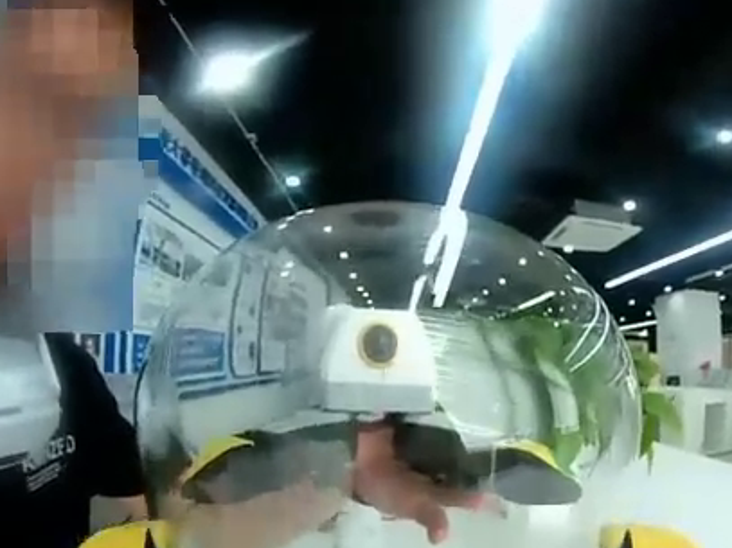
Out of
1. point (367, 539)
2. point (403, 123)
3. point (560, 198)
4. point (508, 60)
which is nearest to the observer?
point (367, 539)

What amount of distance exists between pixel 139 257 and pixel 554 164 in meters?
3.202

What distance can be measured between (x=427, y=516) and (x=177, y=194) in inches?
107.19

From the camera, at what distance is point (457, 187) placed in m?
3.385

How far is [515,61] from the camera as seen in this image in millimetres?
2037

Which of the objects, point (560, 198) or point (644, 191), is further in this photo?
point (560, 198)

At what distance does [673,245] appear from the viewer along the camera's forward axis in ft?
11.106

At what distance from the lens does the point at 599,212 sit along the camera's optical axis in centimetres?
331.0

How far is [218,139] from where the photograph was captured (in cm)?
285.3

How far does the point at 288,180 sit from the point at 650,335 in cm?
515.2

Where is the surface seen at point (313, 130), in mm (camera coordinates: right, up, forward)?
(-440, 1220, 3029)

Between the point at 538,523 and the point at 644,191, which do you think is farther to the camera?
the point at 644,191

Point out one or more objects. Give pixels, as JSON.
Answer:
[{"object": "clear dome", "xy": [392, 444]}]

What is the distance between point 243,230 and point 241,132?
993mm

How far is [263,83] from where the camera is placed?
8.176 ft

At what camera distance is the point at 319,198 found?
4170 mm

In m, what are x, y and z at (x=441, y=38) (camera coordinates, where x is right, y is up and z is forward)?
(0.414, 1.449, 1.954)

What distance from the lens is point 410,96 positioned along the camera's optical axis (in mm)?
2502
